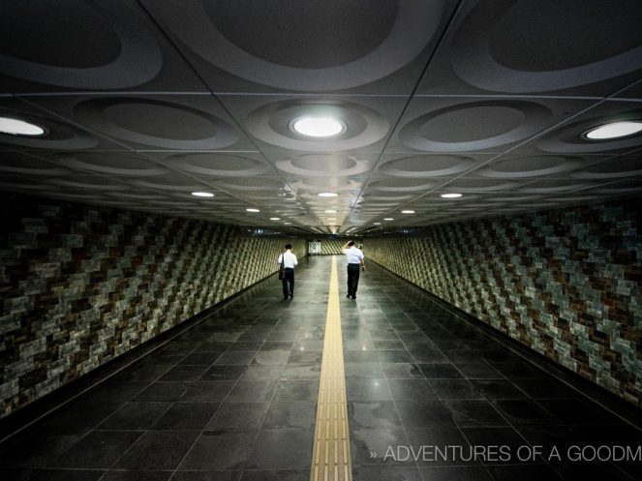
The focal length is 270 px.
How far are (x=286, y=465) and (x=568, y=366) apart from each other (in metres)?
4.15

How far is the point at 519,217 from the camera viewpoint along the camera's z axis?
490cm

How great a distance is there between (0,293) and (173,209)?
2304 millimetres

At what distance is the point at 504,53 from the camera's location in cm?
87

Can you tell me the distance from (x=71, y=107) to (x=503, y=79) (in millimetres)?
1858

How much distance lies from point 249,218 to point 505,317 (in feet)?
19.6

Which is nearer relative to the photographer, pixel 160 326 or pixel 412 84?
pixel 412 84

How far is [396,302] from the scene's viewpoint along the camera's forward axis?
8.05 m

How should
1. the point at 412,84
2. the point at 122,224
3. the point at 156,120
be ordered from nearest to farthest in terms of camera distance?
1. the point at 412,84
2. the point at 156,120
3. the point at 122,224

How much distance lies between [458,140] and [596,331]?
12.5 feet

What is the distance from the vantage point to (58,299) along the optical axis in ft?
11.8

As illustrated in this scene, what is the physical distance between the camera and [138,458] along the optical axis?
8.13 ft

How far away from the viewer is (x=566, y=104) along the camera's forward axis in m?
1.14

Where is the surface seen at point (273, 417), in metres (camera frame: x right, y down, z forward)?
(-0.50, 1.89, 2.91)

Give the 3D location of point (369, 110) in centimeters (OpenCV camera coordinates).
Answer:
(23, -62, 127)

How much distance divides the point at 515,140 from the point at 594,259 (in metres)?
3.27

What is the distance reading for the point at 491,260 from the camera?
5.69m

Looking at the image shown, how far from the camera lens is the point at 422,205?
4.40 meters

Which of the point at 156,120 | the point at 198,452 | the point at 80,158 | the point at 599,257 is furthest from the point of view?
the point at 599,257

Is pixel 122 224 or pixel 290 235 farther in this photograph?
pixel 290 235

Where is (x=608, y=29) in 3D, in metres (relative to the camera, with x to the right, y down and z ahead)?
(0.84, -0.62, 0.75)

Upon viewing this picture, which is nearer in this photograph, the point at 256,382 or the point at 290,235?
the point at 256,382

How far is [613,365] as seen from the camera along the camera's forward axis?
3.19m
